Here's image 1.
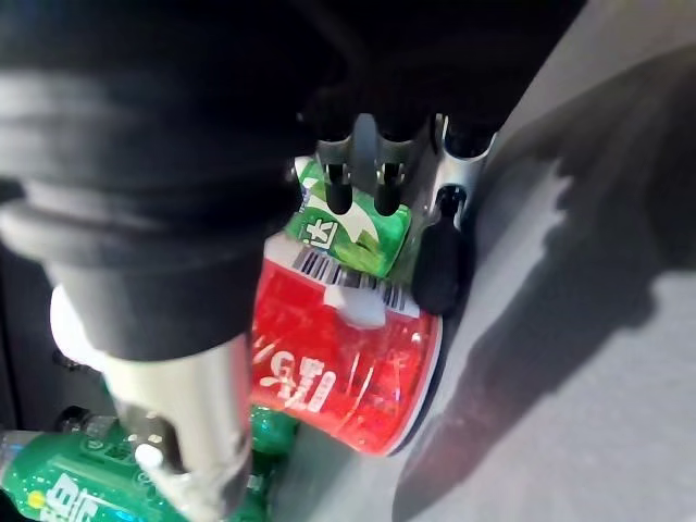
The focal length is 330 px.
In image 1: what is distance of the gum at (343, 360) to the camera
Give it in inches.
approx. 5.0 inches
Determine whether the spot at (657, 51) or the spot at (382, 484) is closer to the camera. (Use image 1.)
the spot at (657, 51)
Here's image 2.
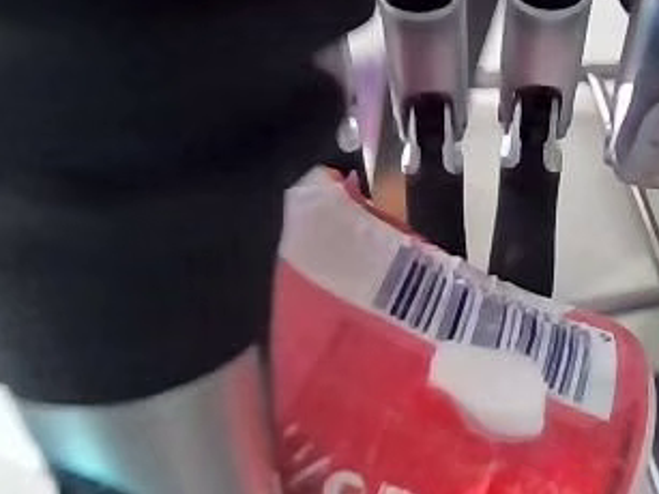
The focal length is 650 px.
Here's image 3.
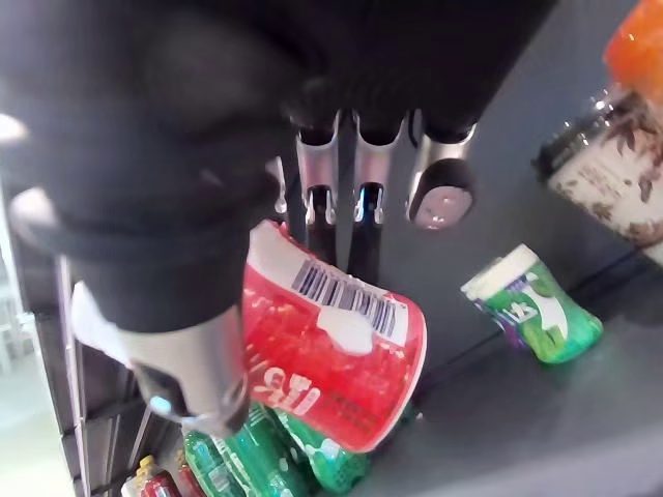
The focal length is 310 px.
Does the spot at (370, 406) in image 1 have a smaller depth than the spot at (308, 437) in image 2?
no
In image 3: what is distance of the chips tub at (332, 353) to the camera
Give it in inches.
approx. 4.1 inches
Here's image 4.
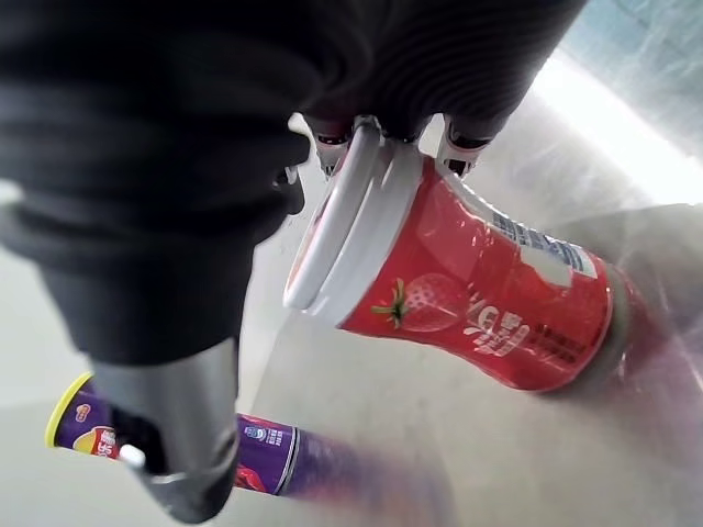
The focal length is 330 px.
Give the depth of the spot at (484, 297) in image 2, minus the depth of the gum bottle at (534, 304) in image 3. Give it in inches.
-7.0 inches
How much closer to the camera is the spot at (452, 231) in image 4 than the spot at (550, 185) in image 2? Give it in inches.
1.6 inches
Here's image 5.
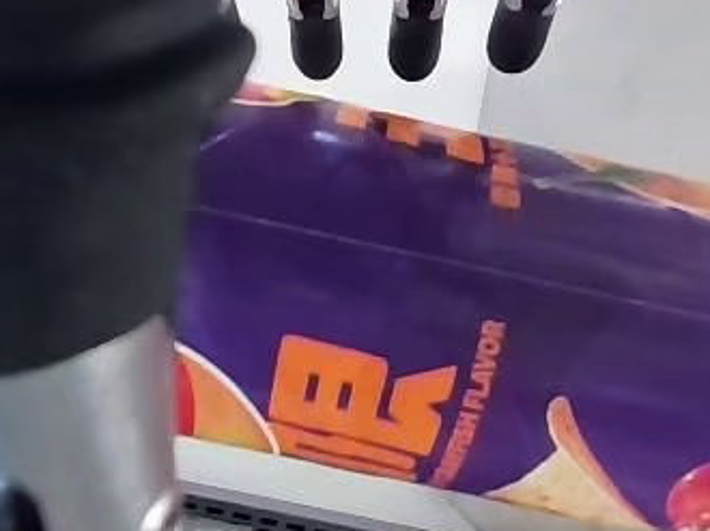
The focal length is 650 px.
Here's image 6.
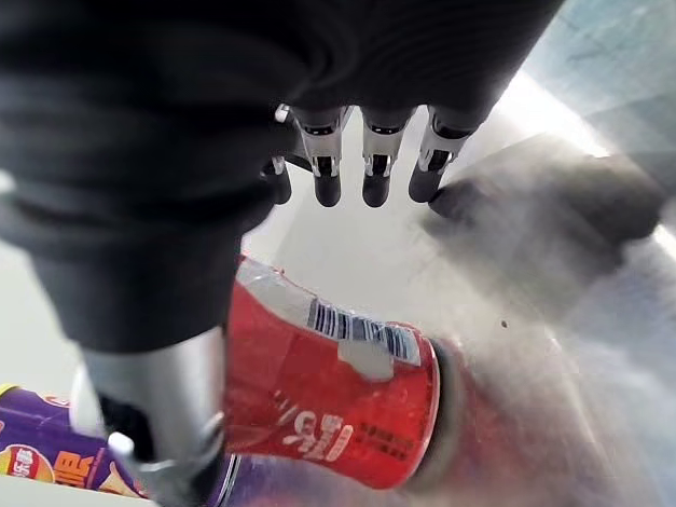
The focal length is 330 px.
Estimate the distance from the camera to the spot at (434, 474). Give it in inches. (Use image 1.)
approx. 4.5 inches
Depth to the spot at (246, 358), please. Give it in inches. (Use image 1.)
approx. 3.2 inches
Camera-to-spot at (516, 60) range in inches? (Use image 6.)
approx. 2.9 inches
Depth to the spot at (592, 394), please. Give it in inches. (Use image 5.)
approx. 4.1 inches
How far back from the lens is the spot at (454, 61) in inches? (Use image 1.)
approx. 2.4 inches
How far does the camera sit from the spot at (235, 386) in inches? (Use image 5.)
approx. 4.1 inches
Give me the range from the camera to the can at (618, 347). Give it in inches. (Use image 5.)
approx. 4.1 inches
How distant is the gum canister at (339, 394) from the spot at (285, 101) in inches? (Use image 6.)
approx. 3.7 inches
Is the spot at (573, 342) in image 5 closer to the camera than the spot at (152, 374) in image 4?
no
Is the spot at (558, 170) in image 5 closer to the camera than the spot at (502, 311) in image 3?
yes
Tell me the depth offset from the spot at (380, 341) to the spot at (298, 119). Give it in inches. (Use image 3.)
approx. -1.9 inches
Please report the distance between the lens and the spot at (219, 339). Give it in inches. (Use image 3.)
approx. 2.8 inches
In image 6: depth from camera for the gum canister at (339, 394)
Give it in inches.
approx. 4.5 inches
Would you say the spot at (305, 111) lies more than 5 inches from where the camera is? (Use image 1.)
no
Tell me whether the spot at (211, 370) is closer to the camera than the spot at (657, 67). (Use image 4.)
yes
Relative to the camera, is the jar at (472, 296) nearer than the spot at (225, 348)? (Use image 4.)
no
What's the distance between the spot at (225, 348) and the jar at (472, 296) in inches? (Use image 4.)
approx. 3.2 inches
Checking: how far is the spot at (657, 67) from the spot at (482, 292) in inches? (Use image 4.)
approx. 6.4 inches
